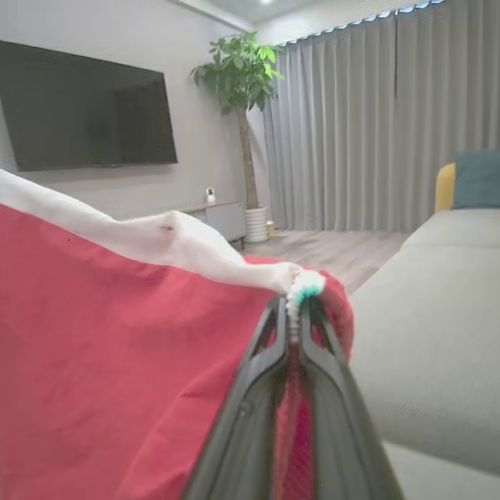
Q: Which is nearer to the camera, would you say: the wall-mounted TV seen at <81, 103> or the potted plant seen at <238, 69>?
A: the wall-mounted TV
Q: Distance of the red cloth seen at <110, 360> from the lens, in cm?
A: around 17.8 cm
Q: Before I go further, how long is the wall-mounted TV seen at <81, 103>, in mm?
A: around 1219 mm
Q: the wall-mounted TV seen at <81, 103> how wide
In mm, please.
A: around 739 mm
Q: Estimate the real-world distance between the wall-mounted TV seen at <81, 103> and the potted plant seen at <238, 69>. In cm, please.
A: around 146.6 cm
